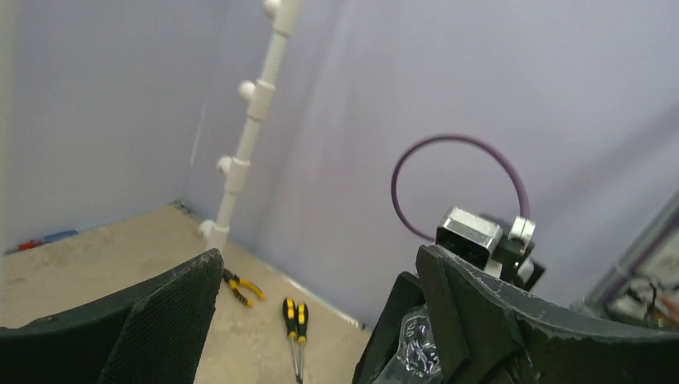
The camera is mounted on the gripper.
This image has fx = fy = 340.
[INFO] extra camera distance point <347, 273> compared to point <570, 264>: 211 mm
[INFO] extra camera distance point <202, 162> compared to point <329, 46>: 230 mm
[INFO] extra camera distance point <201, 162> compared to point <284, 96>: 156 mm
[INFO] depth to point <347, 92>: 782 mm
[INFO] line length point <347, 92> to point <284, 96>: 168 mm
